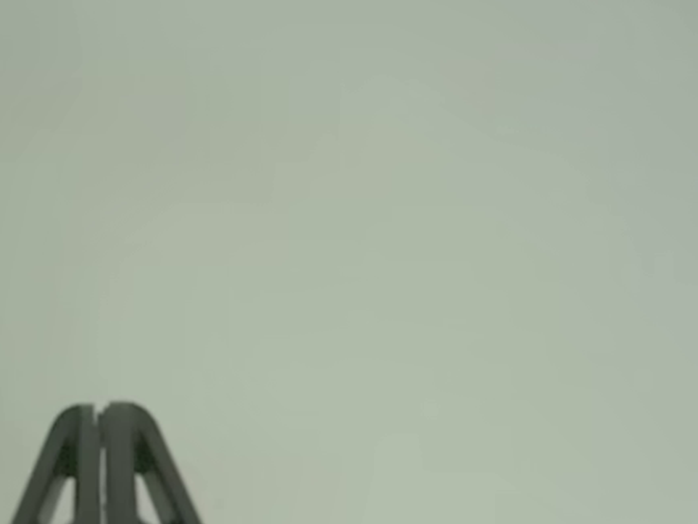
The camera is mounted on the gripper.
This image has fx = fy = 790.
How do point x=229, y=255 and point x=545, y=453 compare, which is closer to the camera?
point x=229, y=255

what's the real distance point x=426, y=49 to point x=189, y=266
(Unit: millimetres) No need to be exact.
~243 millimeters

Less than 1900 millimeters from the camera: is that where point x=236, y=437 is?
yes

How much more depth does point x=695, y=341 have than point x=426, y=49? (Unit: millimetres) No need to be exact.
~175 millimeters

Estimate the camera's range to point x=189, y=266. (Unit: millimetres) No need to be exact.
~677 millimeters

